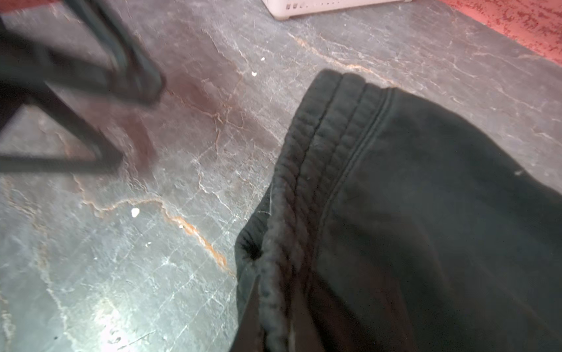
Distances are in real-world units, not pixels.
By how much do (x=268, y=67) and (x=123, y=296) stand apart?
246 mm

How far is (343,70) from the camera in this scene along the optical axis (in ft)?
0.907

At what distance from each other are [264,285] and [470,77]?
37.2 centimetres

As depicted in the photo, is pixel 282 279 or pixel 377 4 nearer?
pixel 282 279

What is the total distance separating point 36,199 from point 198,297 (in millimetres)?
148

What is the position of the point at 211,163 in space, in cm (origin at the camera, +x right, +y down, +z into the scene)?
(-6.3, -1.1, 19.6)

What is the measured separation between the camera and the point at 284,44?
288mm

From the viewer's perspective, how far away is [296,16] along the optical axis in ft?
1.054

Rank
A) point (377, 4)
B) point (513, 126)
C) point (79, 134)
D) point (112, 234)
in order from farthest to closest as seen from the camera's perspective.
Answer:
point (377, 4), point (513, 126), point (112, 234), point (79, 134)

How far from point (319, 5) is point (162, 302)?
0.372m

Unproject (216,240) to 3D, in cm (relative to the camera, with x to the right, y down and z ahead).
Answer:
(-4.9, 4.5, 16.8)

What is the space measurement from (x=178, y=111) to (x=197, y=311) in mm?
168

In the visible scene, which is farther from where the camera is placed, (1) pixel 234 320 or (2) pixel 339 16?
(2) pixel 339 16

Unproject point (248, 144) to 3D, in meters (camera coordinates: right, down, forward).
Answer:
(-0.032, -0.029, 0.210)

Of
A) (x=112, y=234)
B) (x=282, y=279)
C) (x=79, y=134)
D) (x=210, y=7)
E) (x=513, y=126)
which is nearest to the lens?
(x=282, y=279)

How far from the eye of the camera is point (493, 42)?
1.136ft

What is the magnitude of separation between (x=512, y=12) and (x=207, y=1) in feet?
1.614

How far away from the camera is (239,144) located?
209 millimetres

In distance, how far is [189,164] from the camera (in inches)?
7.61

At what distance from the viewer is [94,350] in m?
0.132

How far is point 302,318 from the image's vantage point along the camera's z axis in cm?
7.2

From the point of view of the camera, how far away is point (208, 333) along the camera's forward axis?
143mm

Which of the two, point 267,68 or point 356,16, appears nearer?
point 267,68
